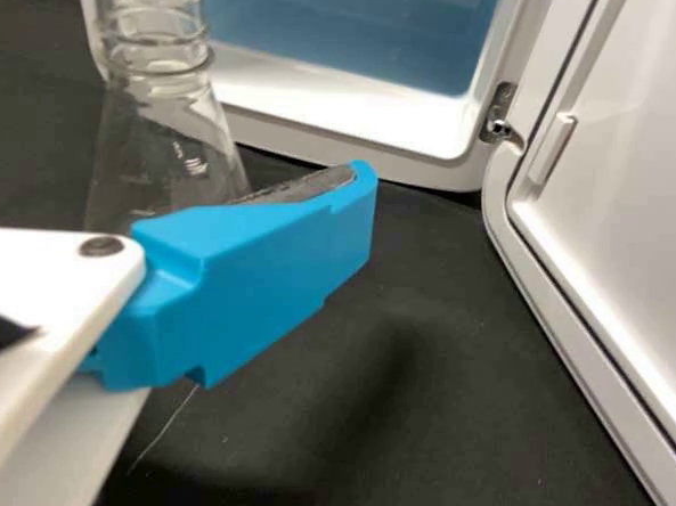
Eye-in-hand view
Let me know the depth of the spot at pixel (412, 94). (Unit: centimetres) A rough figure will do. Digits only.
35
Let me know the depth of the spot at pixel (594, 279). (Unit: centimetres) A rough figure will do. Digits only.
20
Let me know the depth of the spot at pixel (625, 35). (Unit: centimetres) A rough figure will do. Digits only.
19
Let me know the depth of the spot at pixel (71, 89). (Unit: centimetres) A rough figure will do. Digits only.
36
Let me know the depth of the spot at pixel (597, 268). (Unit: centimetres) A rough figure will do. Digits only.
20
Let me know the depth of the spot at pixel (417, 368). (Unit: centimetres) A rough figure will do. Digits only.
21
